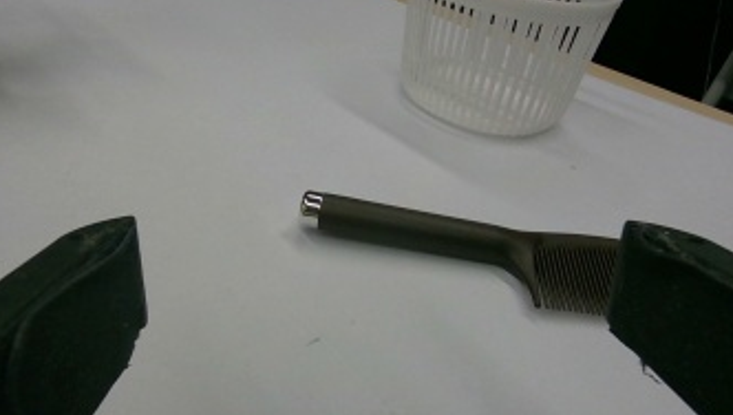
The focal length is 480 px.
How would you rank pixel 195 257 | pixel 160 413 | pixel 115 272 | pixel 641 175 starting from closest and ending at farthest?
pixel 115 272, pixel 160 413, pixel 195 257, pixel 641 175

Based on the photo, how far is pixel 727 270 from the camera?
7.1 cm

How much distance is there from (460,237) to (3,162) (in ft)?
0.848

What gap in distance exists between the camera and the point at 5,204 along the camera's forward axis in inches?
9.27

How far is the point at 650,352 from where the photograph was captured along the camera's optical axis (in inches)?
3.24

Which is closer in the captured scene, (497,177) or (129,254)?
(129,254)

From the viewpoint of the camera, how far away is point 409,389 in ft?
0.603

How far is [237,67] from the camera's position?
1.283 feet

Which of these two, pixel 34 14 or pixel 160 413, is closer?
pixel 160 413

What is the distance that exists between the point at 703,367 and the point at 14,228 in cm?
26.8

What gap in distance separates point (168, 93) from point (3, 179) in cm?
13.0

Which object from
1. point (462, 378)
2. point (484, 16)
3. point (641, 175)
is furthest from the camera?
point (641, 175)

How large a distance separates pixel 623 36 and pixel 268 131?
155.5cm

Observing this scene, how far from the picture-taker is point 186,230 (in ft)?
0.775

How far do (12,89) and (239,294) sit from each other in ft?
0.859

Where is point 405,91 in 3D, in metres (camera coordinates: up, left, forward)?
(0.093, -0.030, 0.386)

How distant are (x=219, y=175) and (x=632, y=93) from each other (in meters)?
0.356

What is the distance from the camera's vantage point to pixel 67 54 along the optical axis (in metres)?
0.380

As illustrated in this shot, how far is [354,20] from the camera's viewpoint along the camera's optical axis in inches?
20.00

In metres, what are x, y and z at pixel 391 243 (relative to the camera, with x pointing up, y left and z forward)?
(-0.018, -0.012, 0.235)

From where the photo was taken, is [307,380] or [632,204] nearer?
[307,380]

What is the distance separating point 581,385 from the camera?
195 millimetres

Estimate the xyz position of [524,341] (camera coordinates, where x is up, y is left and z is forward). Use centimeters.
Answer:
(-5.7, -6.6, 20.8)
